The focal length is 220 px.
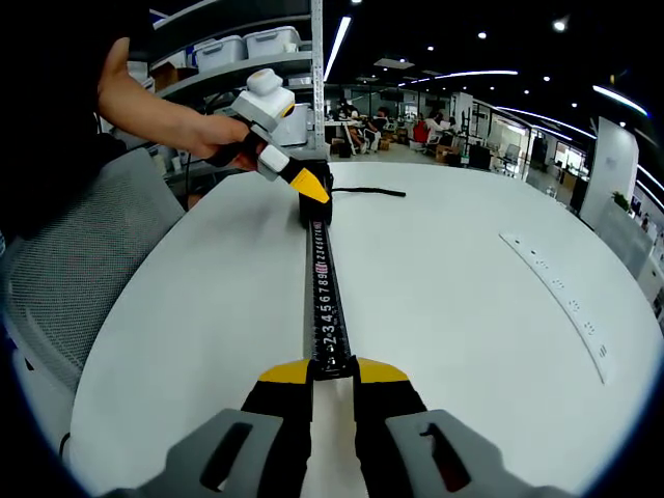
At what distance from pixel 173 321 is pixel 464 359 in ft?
0.87

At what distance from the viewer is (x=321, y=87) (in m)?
0.81

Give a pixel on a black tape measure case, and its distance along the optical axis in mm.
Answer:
(314, 211), 278 mm

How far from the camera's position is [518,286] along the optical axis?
7.58 inches

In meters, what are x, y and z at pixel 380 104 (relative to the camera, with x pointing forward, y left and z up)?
(4.782, -1.193, 4.092)

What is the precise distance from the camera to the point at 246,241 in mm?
280

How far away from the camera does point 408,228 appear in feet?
0.97

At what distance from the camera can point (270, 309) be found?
0.19 m

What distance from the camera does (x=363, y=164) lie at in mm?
598

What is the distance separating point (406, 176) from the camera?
50.1 centimetres

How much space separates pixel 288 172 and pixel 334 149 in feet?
13.67

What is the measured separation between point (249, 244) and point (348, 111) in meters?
4.83

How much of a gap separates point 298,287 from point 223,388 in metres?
0.12

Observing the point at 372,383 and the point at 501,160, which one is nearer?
the point at 372,383

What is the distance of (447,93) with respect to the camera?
4.29 metres

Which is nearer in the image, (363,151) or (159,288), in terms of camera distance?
(159,288)

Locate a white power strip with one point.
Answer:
(555,291)

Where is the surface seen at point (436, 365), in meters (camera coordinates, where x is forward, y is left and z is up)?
(0.138, -0.075, -0.082)

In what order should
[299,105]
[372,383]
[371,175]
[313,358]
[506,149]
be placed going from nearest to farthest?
[372,383] < [313,358] < [371,175] < [299,105] < [506,149]

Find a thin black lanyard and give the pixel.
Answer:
(368, 190)
